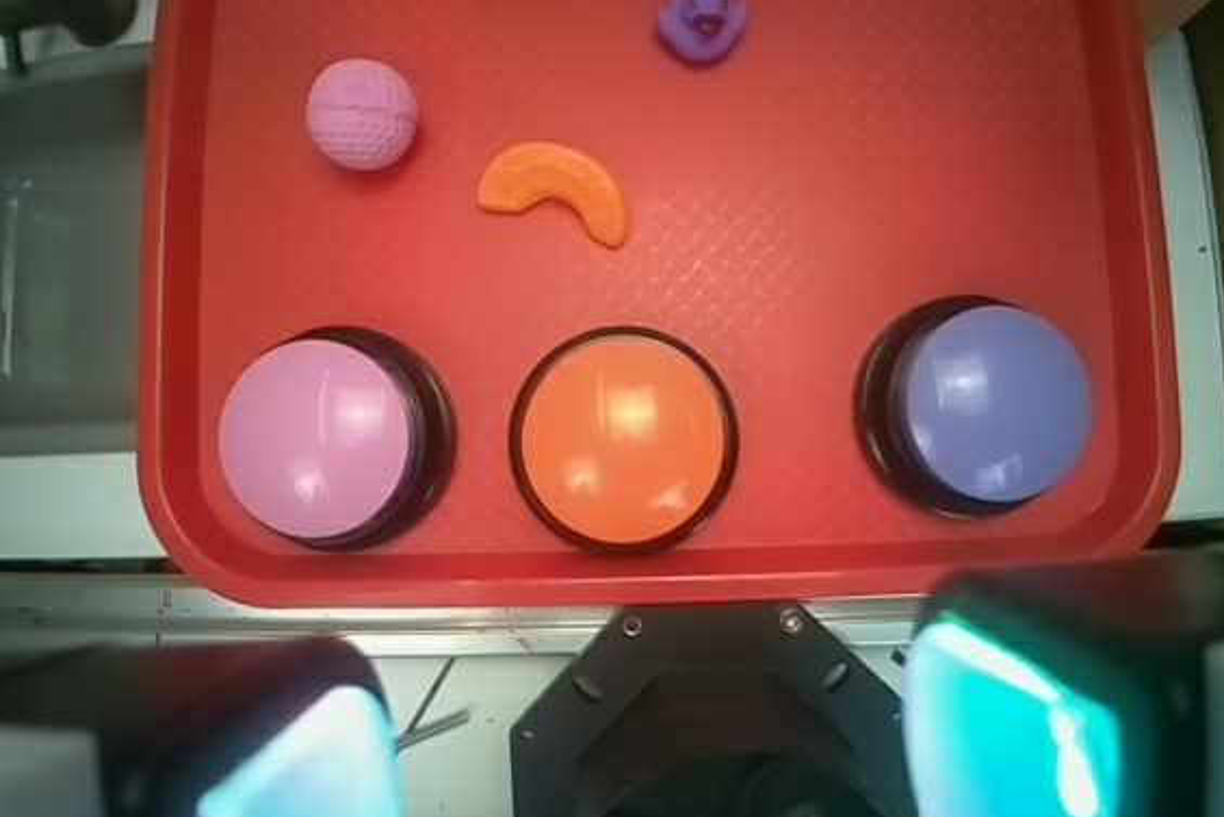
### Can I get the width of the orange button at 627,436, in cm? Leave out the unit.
7.9

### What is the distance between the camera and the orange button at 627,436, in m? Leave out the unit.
0.245

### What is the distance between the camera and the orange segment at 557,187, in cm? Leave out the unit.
27.2

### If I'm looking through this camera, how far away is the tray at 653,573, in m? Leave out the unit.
0.269

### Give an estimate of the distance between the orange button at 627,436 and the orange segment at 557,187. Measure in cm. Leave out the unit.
10.2

